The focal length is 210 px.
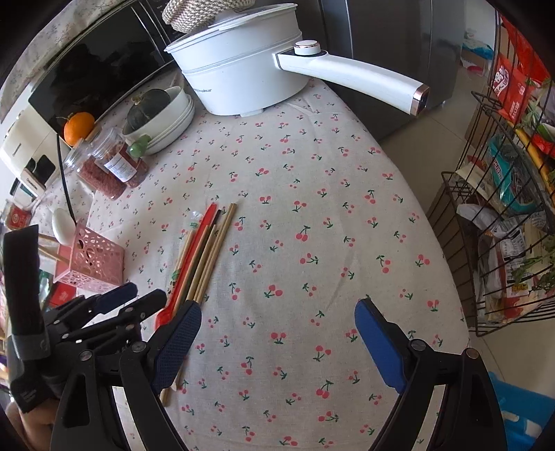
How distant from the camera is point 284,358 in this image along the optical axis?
17.4 centimetres

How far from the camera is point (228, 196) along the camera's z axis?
263 millimetres

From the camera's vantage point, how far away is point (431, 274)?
16.6 centimetres

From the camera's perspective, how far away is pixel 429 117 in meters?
0.609

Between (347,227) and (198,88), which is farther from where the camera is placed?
(198,88)

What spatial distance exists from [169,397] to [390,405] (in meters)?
0.232

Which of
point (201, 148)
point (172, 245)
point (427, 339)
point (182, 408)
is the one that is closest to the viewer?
point (427, 339)

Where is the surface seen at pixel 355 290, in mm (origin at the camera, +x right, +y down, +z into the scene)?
(69, 43, 183)

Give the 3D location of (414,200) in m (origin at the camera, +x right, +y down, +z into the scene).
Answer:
(0.151, -0.049, 0.201)

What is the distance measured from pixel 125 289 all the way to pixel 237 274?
0.416 ft

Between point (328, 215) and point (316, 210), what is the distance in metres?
0.015

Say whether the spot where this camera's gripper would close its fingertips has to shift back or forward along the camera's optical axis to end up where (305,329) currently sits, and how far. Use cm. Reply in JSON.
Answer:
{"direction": "forward", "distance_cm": 5.2}

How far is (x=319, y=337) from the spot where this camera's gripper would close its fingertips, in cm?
7.4

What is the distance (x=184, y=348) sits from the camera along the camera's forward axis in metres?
0.086

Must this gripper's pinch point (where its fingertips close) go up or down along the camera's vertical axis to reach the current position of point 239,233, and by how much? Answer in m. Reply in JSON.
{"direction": "up", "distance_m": 0.049}

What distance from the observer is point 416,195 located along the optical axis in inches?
20.18

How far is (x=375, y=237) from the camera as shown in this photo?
19.7 centimetres

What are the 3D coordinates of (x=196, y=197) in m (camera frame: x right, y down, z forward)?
(-0.114, -0.064, 0.275)

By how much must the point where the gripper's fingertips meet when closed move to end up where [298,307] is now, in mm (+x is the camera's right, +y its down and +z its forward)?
(17, 22, 62)

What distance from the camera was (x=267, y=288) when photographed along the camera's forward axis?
0.673ft

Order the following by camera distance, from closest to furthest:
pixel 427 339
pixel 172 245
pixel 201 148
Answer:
pixel 427 339 < pixel 172 245 < pixel 201 148

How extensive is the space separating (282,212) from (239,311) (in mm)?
115

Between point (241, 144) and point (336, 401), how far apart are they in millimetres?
342

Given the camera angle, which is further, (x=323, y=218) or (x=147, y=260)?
(x=147, y=260)

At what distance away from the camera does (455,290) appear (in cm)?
15.4

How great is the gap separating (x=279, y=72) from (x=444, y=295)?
359mm

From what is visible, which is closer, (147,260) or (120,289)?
(120,289)
